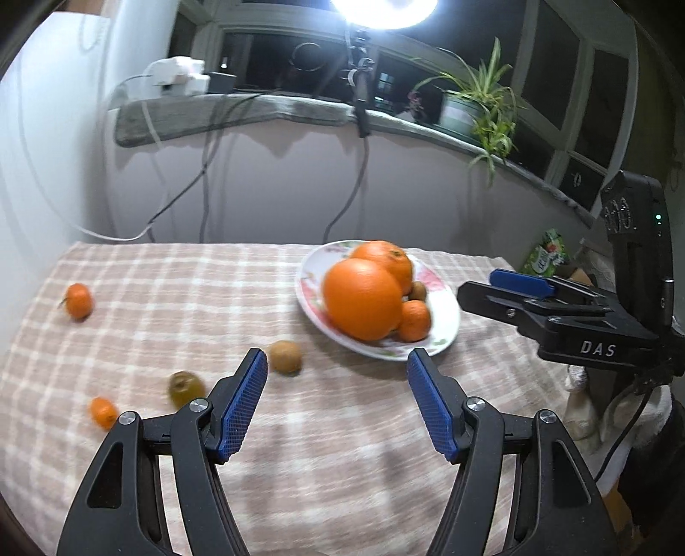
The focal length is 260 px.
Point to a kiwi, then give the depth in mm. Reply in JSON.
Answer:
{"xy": [286, 357], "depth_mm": 201}

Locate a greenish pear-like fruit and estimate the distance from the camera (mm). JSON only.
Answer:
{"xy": [185, 388], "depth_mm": 151}

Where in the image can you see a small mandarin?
(103,412)

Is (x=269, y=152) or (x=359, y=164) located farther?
(x=359, y=164)

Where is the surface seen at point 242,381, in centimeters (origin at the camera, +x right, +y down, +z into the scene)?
(-3.7, 3.8, 9.3)

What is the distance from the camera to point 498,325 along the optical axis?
315 millimetres

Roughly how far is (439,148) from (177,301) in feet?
1.715

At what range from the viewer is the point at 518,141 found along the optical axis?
123.7 centimetres

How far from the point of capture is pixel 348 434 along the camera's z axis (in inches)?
6.99

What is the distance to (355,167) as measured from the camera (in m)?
0.459

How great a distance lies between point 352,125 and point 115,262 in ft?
1.412

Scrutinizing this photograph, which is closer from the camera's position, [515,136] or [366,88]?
[366,88]

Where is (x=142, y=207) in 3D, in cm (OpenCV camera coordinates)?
(-38.4, -15.2, 39.8)

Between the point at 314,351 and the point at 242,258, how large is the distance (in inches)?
6.20

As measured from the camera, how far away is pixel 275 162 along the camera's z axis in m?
0.420

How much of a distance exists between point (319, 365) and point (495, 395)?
189mm

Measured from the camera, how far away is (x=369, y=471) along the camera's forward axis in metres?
0.155

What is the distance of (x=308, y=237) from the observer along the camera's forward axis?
1.769ft

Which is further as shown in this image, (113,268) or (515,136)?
(515,136)

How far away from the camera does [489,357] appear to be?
267 mm
